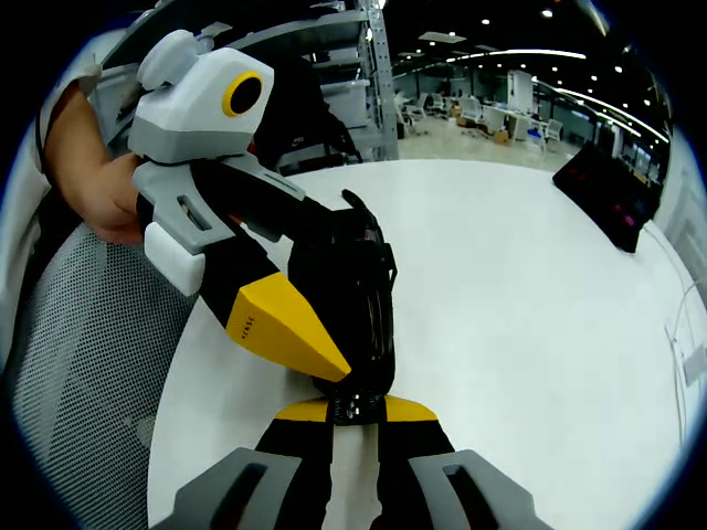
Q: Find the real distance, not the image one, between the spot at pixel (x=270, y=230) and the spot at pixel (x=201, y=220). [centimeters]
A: ~7.4 cm
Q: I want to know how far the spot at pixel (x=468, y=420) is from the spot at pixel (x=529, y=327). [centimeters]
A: ~8.7 cm
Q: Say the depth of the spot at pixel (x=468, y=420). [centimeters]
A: ~10.8 cm
